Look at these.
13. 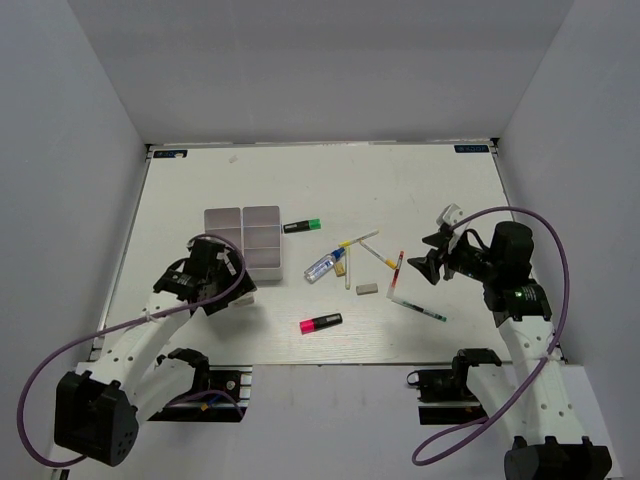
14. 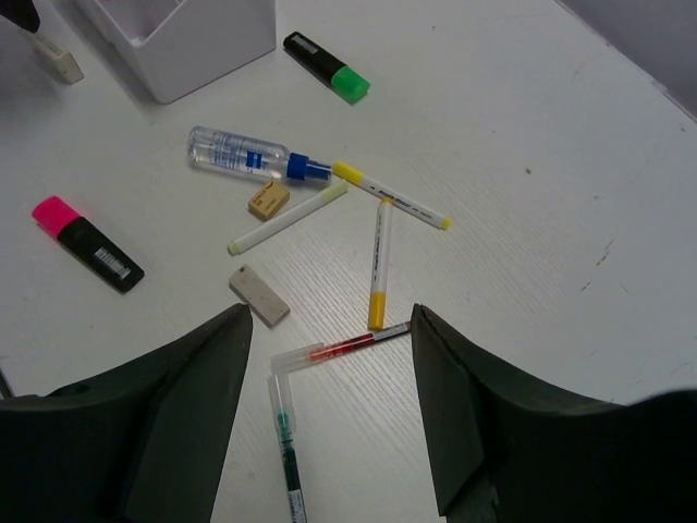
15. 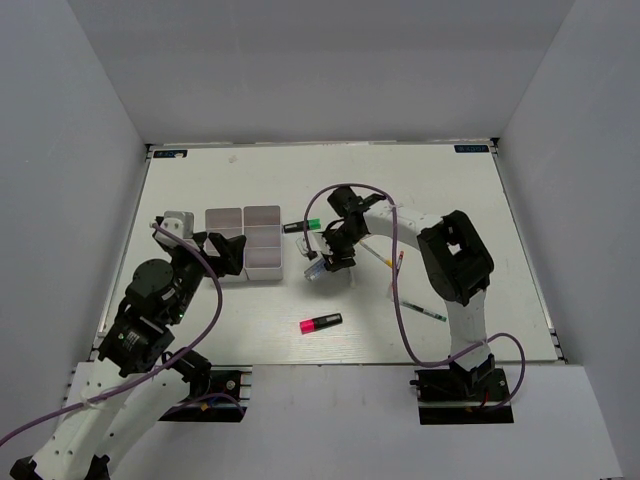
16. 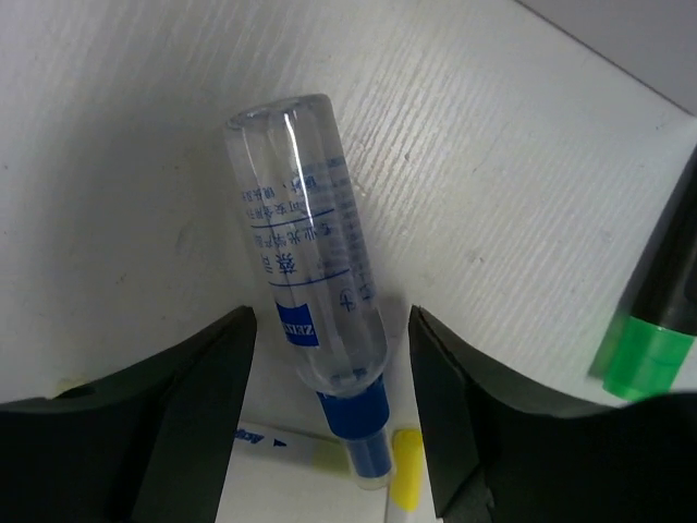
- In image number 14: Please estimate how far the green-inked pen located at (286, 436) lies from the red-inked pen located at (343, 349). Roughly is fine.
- About 79 millimeters.
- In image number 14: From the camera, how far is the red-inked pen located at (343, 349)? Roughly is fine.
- About 343 millimeters.
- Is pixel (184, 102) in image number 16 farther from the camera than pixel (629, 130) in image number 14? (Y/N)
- N.
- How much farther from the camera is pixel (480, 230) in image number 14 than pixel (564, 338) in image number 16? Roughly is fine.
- 232 millimeters.
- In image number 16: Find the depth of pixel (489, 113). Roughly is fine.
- About 142 millimeters.
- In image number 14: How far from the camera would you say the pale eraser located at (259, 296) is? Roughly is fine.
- About 350 millimeters.
